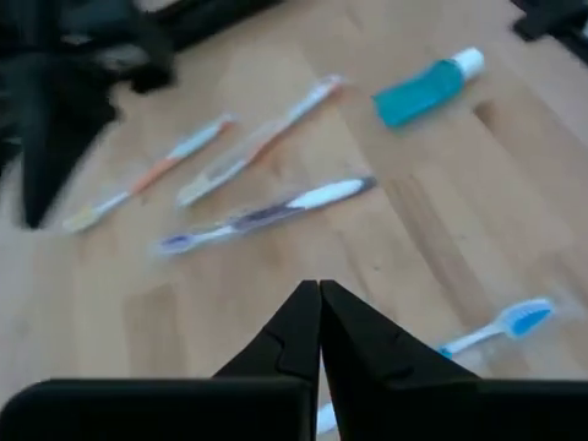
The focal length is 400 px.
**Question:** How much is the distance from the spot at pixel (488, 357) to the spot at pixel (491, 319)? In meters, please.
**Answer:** 0.024 m

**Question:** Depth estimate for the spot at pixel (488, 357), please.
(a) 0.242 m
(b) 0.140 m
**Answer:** a

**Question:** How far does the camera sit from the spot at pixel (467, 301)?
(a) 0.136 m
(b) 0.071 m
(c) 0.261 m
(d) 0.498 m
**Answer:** c

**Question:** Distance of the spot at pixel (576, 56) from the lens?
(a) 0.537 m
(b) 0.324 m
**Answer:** b

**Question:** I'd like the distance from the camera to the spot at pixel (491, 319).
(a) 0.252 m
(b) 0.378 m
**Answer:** a

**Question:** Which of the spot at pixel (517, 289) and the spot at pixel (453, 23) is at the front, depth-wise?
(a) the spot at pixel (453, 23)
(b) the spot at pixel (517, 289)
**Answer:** b

